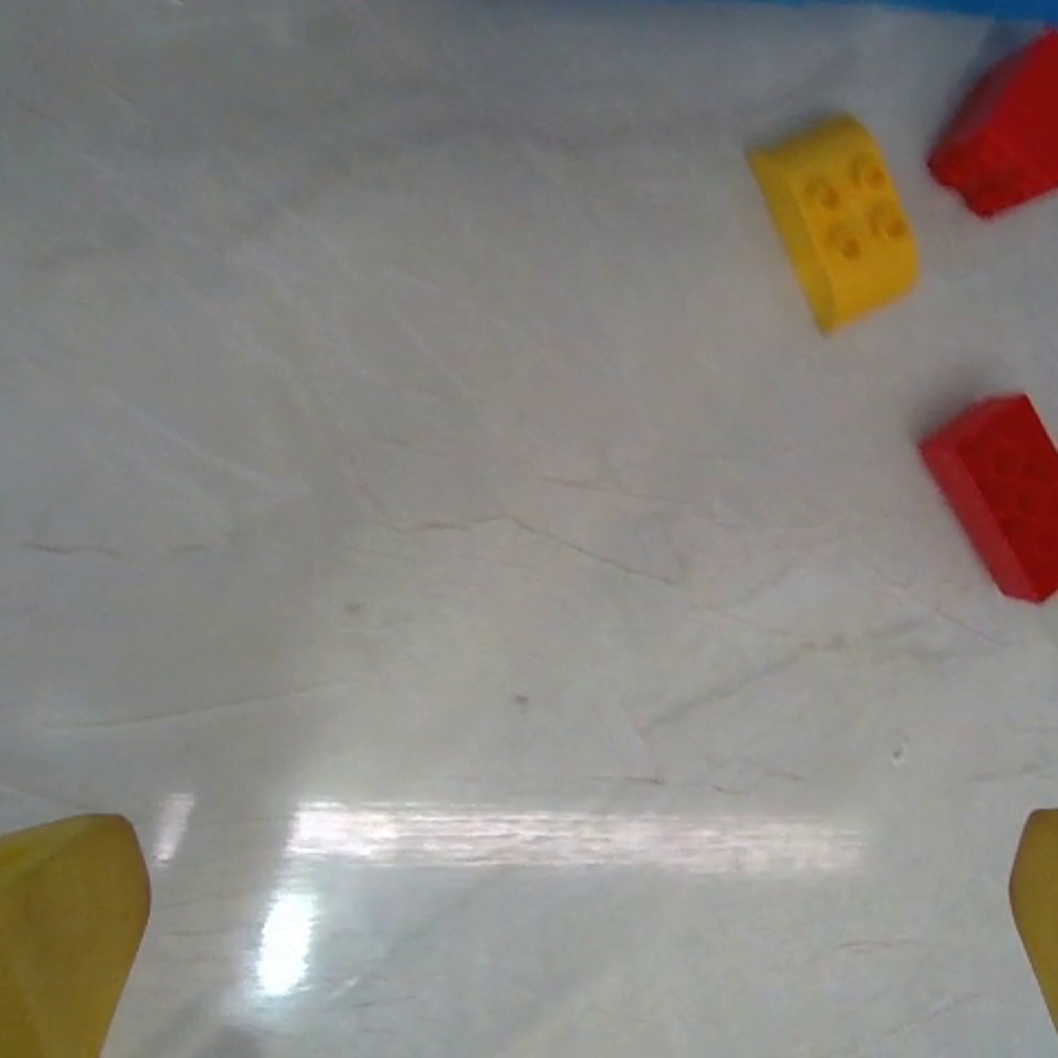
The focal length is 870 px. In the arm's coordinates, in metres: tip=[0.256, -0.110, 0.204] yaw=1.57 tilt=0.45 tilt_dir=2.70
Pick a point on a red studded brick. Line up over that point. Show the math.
Red studded brick: pixel (1012, 497)
Going straight down, the gripper lands at: (454, 618)
Offset right in the image ≈ 0.179 m
Offset up in the image ≈ 0.036 m
Image right, in the arm's axes = (cos(yaw), sin(yaw)) = (cos(1.57), sin(1.57)) = (0.001, 1.000)
Image up, in the arm's axes = (-sin(yaw), cos(yaw)) = (-1.000, 0.001)
Move = offset right × image right + offset up × image up = 0.179 × (0.001, 1.000) + 0.036 × (-1.000, 0.001) = (-0.036, 0.179) m
New position = tip + move = (0.256, -0.110) + (-0.036, 0.179) = (0.220, 0.069) m
Length of the move = √((-0.036)² + 0.179²) = 0.183 m
Lined up before moving (within 0.02 m)? 0.183 ≥ 0.02, so no
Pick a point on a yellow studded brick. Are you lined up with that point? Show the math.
Yellow studded brick: pixel (840, 217)
Going straight down, the gripper lands at: (454, 618)
Offset right in the image ≈ 0.118 m
Offset up in the image ≈ 0.123 m
Image right, in the arm's axes = (cos(yaw), sin(yaw)) = (cos(1.57), sin(1.57)) = (0.001, 1.000)
Image up, in the arm's axes = (-sin(yaw), cos(yaw)) = (-1.000, 0.001)
Move = offset right × image right + offset up × image up = 0.118 × (0.001, 1.000) + 0.123 × (-1.000, 0.001) = (-0.123, 0.118) m
New position = tip + move = (0.256, -0.110) + (-0.123, 0.118) = (0.133, 0.008) m
Length of the move = √((-0.123)² + 0.118²) = 0.170 m
Lined up (within 0.02 m)? 0.170 ≥ 0.02, so no
